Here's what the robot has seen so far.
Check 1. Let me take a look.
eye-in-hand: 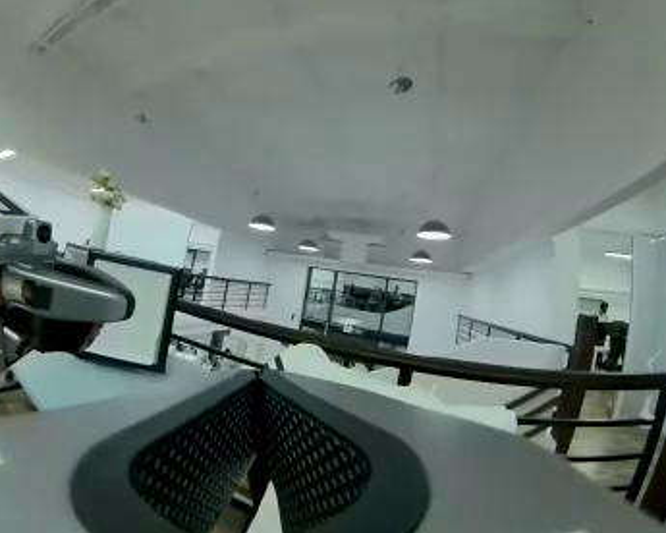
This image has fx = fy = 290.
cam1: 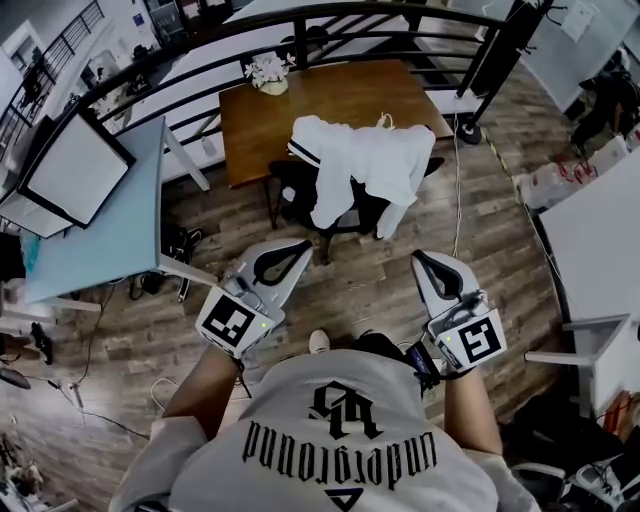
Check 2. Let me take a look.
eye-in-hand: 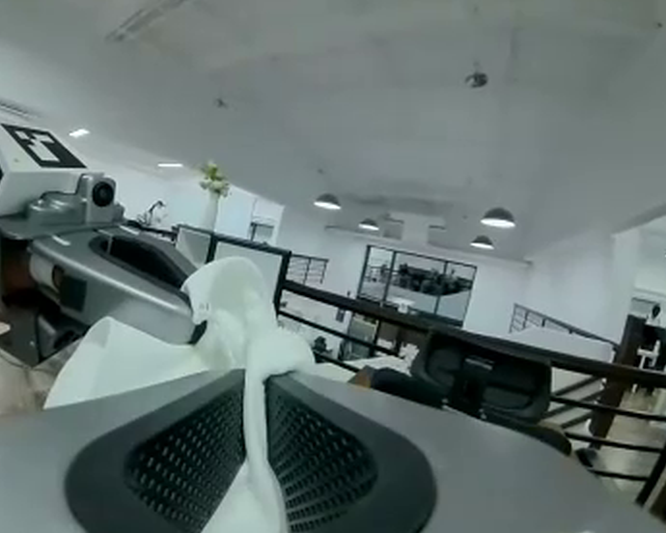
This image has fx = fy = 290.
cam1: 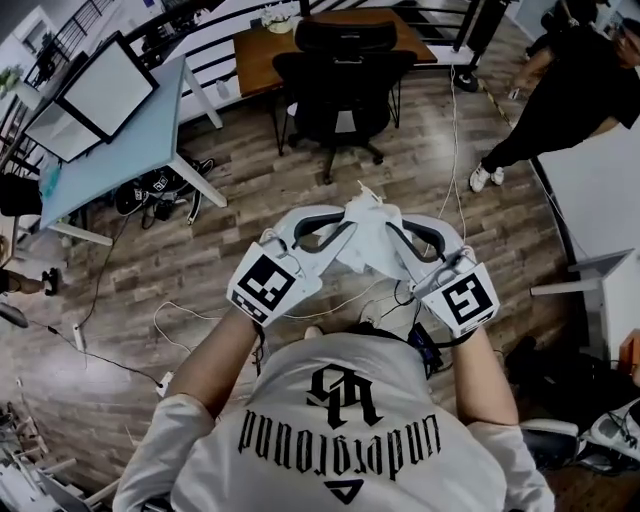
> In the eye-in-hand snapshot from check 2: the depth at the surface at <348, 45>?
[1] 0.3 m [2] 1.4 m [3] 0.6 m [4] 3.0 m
4
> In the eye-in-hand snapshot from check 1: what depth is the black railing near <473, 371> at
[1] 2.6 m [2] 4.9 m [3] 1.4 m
3
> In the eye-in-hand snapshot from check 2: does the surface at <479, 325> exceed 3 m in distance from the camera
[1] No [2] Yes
2
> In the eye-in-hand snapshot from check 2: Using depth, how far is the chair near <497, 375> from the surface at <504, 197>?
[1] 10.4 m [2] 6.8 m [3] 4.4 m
2
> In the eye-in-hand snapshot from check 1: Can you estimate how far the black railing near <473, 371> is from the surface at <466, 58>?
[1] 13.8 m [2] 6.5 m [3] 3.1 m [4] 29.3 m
3
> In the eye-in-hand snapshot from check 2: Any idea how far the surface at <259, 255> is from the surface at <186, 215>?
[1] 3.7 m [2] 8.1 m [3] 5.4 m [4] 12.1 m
3
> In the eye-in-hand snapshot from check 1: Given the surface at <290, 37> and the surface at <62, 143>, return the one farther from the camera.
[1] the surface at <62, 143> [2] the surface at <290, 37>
1
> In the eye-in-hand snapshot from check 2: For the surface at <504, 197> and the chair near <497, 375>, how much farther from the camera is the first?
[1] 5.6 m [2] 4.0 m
1
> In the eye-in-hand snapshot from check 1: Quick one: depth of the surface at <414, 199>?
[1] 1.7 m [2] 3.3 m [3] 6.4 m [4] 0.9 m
3
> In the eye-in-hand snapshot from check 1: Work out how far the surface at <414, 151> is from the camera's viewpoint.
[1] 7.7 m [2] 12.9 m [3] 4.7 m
3
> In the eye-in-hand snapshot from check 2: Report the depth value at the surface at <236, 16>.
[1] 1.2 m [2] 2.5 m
2
